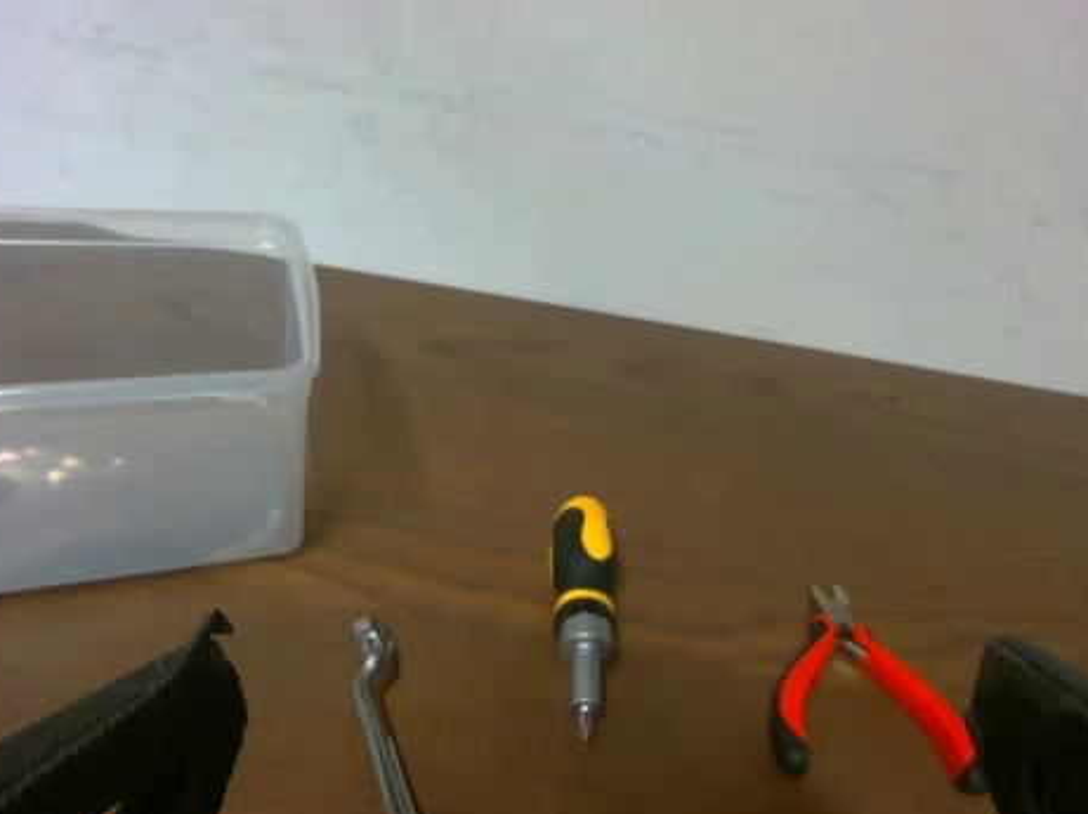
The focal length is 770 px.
(1) How much is the width of the yellow-and-black screwdriver in cm?
Solution: 2.5 cm
(2) What is the depth value of the container?
A: 78.6 cm
B: 40.1 cm
Solution: B: 40.1 cm
(3) What's the depth of the yellow-and-black screwdriver in this frame?
A: 32.7 cm
B: 16.5 cm
C: 46.0 cm
D: 23.3 cm
Solution: A: 32.7 cm
